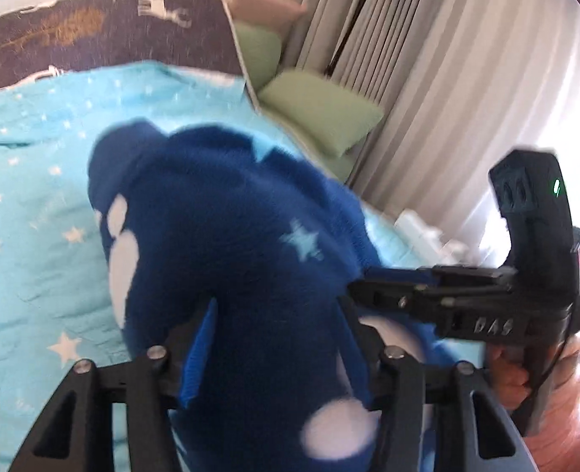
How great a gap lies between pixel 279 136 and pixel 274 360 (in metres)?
0.78

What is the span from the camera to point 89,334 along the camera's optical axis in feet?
0.48

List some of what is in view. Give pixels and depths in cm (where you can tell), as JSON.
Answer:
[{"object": "dark blue fleece garment", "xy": [221, 267], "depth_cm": 11.2}, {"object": "white power strip", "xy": [427, 233], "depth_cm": 55.7}, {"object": "curtains", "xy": [431, 98], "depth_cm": 84.8}, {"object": "dark headboard cover", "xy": [73, 27]}, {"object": "turquoise star bedspread", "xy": [22, 233]}]

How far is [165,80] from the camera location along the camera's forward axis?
0.67 m

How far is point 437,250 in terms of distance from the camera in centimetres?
51.2

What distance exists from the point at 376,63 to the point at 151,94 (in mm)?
946

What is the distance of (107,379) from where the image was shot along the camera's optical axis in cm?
5.9

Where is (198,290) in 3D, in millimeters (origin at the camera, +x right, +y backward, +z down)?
(-40, -108, 24)

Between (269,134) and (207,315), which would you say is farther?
(269,134)

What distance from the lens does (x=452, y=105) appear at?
31.04 inches

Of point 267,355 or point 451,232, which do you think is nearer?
point 267,355

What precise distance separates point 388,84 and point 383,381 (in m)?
1.22

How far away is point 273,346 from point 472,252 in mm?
1156

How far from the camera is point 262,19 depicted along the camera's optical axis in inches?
37.03

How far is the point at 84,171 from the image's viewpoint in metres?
0.29

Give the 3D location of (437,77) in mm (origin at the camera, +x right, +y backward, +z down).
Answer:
(614, -793, -642)

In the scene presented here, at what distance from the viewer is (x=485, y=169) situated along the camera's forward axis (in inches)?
30.76

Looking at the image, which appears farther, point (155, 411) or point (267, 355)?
point (267, 355)
